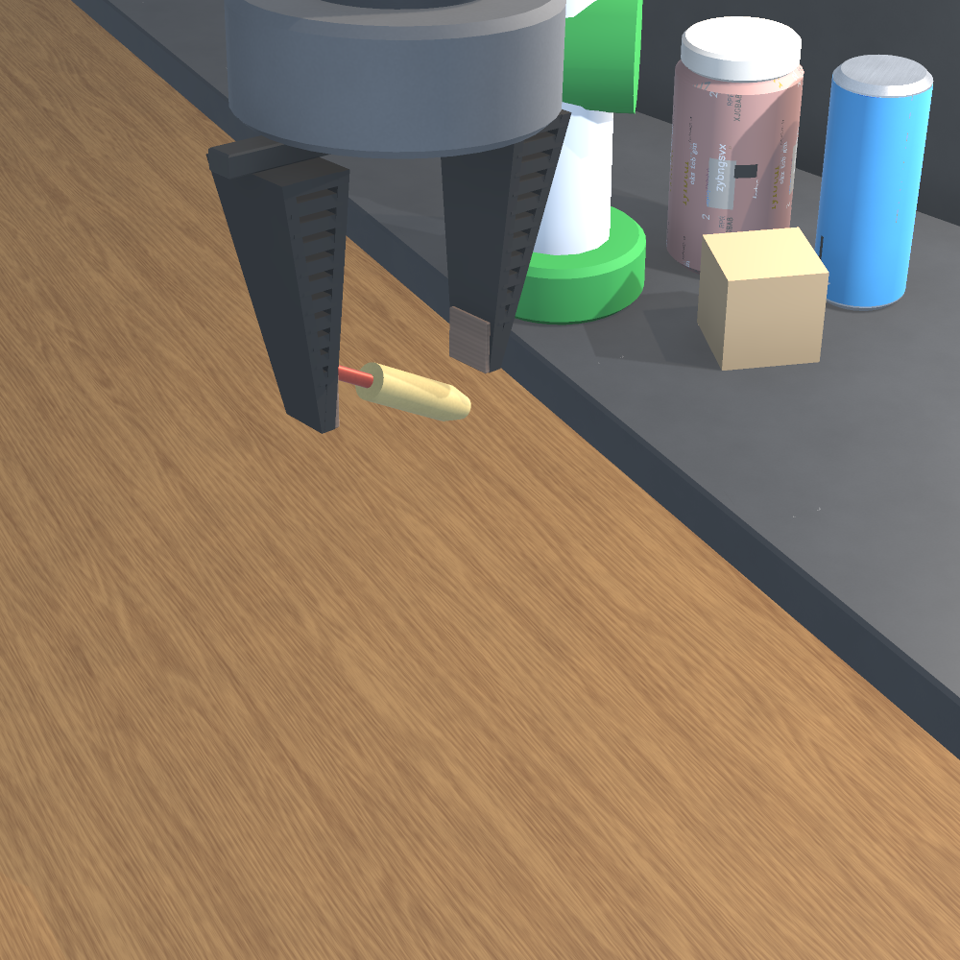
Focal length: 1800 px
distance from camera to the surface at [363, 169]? 118.3 cm.
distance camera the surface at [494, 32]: 41.3 cm.
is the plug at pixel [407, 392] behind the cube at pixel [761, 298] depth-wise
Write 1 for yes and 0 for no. 0
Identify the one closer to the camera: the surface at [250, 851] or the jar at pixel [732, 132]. The jar at pixel [732, 132].
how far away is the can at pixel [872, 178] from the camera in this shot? 96.6 cm.
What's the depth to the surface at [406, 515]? 192.7 cm.
